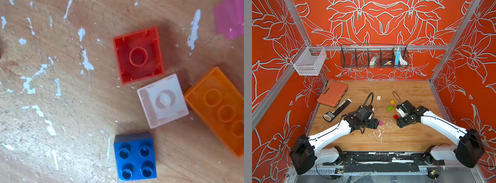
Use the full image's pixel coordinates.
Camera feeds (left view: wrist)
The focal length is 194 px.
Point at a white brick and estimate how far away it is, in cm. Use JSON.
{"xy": [162, 101], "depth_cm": 15.4}
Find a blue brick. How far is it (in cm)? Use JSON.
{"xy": [135, 156], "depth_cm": 15.7}
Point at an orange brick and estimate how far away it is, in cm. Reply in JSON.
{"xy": [226, 110], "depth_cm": 15.3}
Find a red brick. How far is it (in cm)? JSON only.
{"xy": [138, 54], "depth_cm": 14.4}
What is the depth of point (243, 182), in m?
0.173
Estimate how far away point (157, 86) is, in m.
0.153
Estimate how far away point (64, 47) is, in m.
0.164
